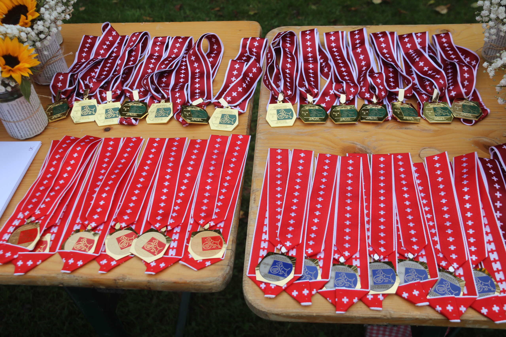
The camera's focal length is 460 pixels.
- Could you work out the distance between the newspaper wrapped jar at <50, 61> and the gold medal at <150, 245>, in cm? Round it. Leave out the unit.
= 41
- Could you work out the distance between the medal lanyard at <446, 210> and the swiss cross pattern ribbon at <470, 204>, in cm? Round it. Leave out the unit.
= 3
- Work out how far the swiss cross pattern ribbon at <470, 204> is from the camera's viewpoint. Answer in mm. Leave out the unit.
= 604
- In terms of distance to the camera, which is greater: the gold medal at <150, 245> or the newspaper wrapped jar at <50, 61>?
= newspaper wrapped jar
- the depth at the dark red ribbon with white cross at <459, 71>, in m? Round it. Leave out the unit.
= 0.75
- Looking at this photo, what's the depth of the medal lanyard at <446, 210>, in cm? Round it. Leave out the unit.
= 60
